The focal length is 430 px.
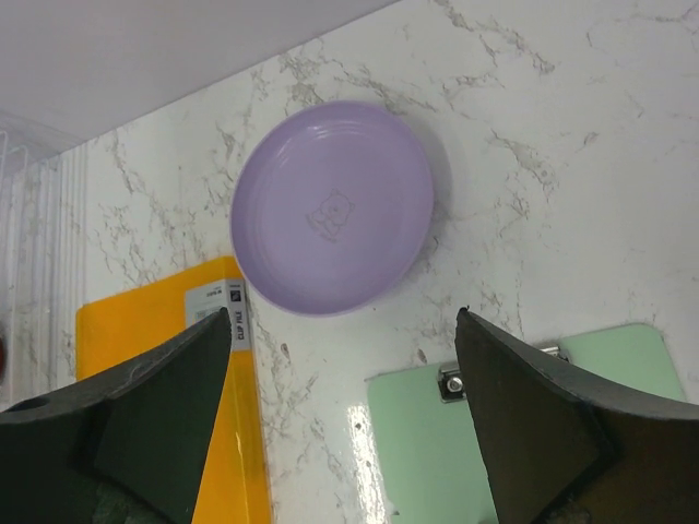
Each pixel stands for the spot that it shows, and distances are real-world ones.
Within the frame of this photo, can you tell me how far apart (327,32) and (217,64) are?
0.13 m

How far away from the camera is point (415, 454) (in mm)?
337

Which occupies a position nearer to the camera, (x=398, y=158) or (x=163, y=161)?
(x=398, y=158)

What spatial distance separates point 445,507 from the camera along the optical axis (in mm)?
321

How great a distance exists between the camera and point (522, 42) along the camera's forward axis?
0.37 m

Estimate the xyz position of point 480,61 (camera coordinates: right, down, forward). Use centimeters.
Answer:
(11.8, -18.0, 37.9)

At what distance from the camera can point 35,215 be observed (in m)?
0.58

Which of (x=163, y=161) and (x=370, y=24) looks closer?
(x=370, y=24)

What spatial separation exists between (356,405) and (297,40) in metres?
0.38

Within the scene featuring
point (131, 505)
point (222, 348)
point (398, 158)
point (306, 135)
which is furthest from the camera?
point (306, 135)

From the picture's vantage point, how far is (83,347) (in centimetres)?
49.5

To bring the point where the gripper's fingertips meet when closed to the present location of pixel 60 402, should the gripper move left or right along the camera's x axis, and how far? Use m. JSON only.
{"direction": "left", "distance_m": 0.049}

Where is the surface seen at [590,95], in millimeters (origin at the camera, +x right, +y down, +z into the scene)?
(194, -134, 339)

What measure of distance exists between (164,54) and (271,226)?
0.22 meters

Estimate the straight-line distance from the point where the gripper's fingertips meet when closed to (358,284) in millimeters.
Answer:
232

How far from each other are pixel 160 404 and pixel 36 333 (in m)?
0.57

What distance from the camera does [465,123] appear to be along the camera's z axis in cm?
37.3

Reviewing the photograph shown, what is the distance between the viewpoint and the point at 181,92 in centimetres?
50.5

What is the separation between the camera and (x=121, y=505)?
78mm

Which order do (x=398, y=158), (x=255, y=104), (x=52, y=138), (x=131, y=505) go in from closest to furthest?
(x=131, y=505), (x=398, y=158), (x=255, y=104), (x=52, y=138)

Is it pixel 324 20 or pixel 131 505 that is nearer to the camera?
pixel 131 505

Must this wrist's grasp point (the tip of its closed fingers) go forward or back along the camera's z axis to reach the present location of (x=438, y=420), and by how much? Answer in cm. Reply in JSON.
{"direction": "forward", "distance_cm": 18.6}

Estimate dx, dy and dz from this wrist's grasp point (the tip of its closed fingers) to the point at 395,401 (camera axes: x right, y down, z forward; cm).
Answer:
(4.2, 9.3, 20.1)

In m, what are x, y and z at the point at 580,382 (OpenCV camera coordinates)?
(0.046, 0.024, 0.084)

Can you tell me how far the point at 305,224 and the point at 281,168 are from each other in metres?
0.07

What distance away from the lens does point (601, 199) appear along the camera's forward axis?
32.2 centimetres

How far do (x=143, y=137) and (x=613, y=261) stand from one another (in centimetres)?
52.1
